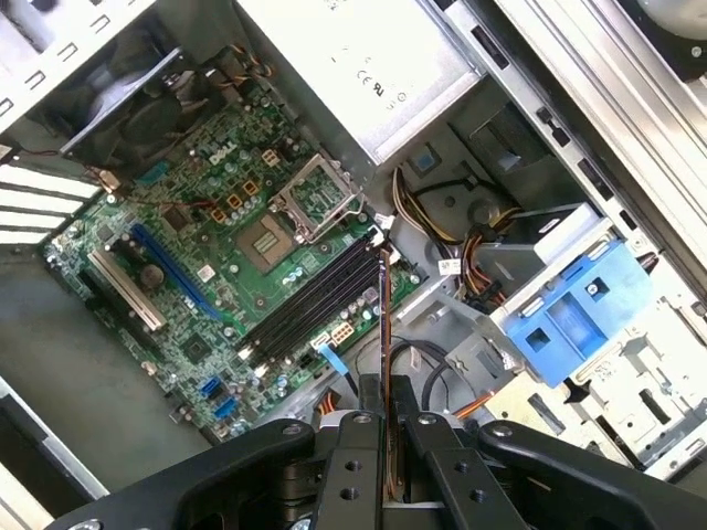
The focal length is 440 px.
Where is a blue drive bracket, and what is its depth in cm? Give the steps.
Location: (570, 315)
Opposite edges: (526, 358), (637, 262)
Size in the image = sqrt((637 - 526)^2 + (358 - 262)^2) = 147 px
True size: about 8.1 cm
Distance from the camera = focal length * true size / size in the image = 440 * 8.1 / 147 = 24.2 cm
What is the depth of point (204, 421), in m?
0.40
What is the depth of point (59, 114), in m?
0.24
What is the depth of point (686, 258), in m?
0.24
